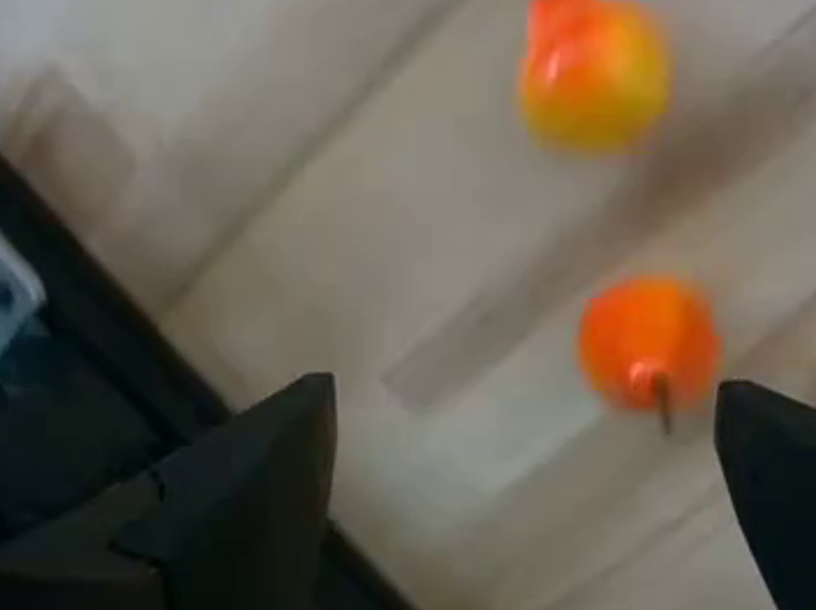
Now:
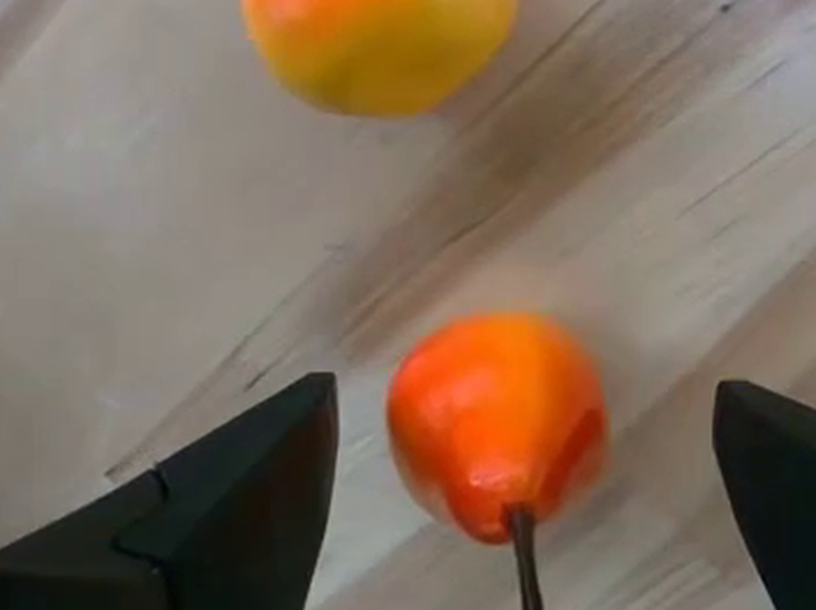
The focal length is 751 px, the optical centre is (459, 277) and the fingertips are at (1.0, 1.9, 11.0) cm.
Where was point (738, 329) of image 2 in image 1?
out of view
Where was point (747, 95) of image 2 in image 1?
out of view
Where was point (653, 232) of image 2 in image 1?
[757, 229]
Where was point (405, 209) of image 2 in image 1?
[593, 209]
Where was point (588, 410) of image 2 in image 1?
[710, 339]
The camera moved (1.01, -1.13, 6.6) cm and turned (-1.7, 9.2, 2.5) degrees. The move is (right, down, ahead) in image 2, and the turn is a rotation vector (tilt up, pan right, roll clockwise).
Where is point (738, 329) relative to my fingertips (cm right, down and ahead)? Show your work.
Match in image 1: out of view, so can't triangulate
Depth by eye: about 11.0 cm
Right of the camera = (x - centre x) * depth / focal length = (738 - 459) * 11.0 / 751 = 4.1 cm
Down from the camera = (y - centre y) * depth / focal length = (329 - 277) * 11.0 / 751 = 0.8 cm
Offset = (right, down, depth) - fingertips = (4.1, 0.8, 11.0) - (1.0, 1.9, 11.0) = (3.1, -1.1, 0.0) cm
Between the fingers? maybe
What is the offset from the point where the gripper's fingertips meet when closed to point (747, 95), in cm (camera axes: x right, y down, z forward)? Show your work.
Match in image 1: out of view, so can't triangulate
Depth by eye: about 10.0 cm
Right of the camera = (x - centre x) * depth / focal length = (747 - 459) * 10.0 / 751 = 3.8 cm
Down from the camera = (y - centre y) * depth / focal length = (95 - 277) * 10.0 / 751 = -2.4 cm
Offset = (right, down, depth) - fingertips = (3.8, -2.4, 10.0) - (1.0, 1.9, 11.0) = (2.8, -4.3, -1.0) cm
Between the fingers? no
